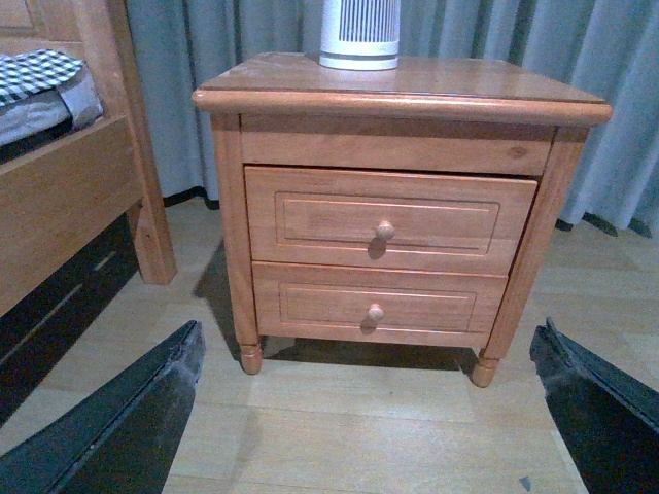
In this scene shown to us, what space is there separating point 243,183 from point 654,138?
3.486 ft

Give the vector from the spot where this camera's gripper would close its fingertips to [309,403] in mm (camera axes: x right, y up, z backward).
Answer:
(-41, -225, -566)

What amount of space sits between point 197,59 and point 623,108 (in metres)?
1.053

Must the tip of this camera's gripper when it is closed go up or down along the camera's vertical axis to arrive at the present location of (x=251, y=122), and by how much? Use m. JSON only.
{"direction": "up", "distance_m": 0.169}

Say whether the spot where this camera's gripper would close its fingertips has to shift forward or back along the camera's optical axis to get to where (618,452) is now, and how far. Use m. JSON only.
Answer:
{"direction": "back", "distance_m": 0.026}

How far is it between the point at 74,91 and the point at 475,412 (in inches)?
31.40

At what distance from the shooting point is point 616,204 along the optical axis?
115.4 cm

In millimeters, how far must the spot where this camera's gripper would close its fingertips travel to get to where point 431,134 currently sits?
408

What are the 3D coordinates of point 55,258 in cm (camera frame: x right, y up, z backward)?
(-38.5, -0.8, -57.2)

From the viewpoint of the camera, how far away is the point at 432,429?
632mm

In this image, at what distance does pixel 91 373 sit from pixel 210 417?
23.5cm

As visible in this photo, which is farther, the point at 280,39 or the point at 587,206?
the point at 587,206

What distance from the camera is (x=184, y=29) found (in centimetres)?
98.0

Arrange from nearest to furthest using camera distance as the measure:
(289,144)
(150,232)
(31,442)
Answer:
(31,442) < (289,144) < (150,232)

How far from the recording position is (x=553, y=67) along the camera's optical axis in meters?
0.963

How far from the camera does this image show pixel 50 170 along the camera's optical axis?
54.8 cm

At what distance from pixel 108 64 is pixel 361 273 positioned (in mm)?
541

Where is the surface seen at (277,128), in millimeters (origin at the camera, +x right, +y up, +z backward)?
(-59, 142, -468)

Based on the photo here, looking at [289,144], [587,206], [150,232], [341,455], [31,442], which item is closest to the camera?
[31,442]

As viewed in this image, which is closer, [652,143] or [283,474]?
[283,474]

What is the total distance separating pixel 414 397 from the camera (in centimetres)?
68.2

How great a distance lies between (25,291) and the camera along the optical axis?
1.738 ft

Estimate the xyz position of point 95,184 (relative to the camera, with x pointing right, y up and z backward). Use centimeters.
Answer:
(-36.6, 10.7, -63.8)

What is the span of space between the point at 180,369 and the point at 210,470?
1.864 feet

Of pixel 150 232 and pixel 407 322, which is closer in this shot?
pixel 407 322

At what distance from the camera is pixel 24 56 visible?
64.7cm

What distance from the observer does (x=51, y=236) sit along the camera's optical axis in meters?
0.562
